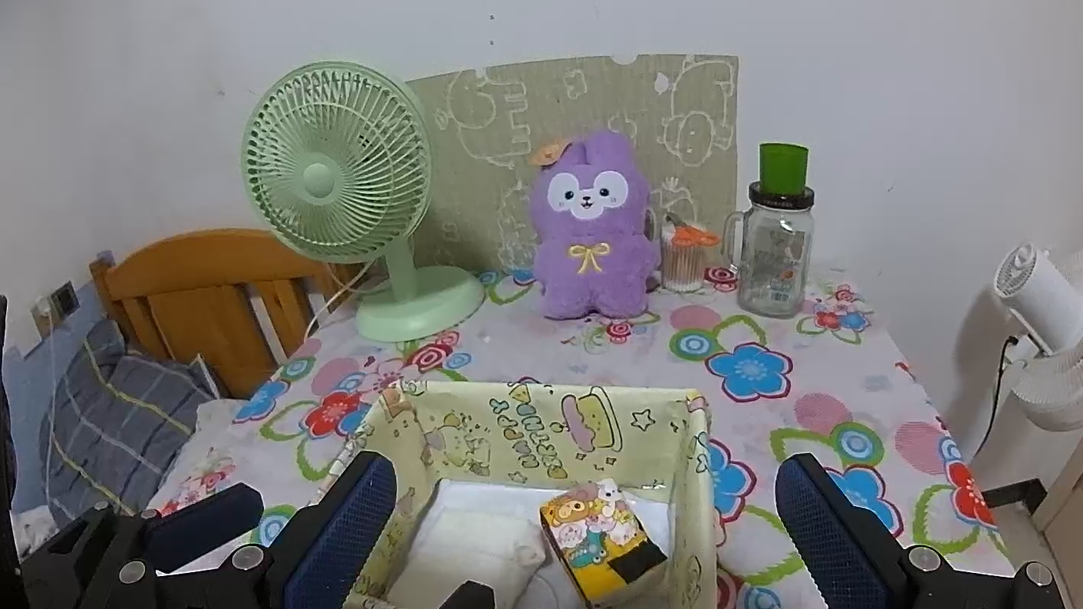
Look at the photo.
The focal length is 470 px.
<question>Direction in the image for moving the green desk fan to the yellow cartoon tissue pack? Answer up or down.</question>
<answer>Down</answer>
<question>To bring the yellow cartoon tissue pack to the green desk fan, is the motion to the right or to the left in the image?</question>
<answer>Left</answer>
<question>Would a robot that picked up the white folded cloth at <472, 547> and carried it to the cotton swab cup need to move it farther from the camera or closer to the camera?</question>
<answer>Farther</answer>
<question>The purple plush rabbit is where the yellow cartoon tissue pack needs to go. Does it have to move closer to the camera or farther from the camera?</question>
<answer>Farther</answer>
